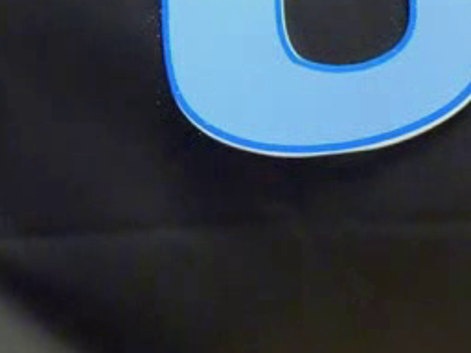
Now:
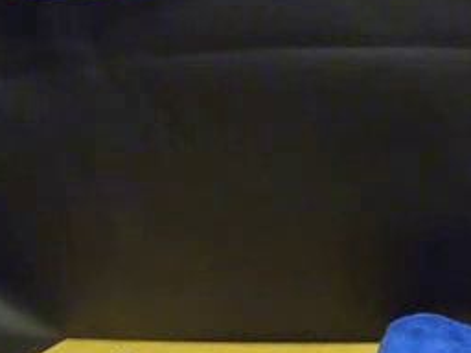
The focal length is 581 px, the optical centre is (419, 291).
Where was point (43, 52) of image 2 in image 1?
[238, 204]
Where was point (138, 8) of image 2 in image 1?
[342, 176]
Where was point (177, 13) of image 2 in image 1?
[378, 184]
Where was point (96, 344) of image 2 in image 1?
out of view
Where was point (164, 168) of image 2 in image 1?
[363, 315]
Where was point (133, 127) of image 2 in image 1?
[334, 280]
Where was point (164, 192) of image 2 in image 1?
[362, 335]
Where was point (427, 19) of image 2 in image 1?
out of view
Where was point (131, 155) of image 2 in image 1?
[331, 303]
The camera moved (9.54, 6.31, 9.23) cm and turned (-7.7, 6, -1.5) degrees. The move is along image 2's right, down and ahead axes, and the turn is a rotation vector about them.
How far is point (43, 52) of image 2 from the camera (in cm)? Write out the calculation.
Match in image 1: (238, 204)
Lens distortion: too large to triangulate
Depth by eye ≈ 35.5 cm
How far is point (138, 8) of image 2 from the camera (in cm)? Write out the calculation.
Match in image 1: (342, 176)
Lens distortion: too large to triangulate
Depth by eye ≈ 34.4 cm
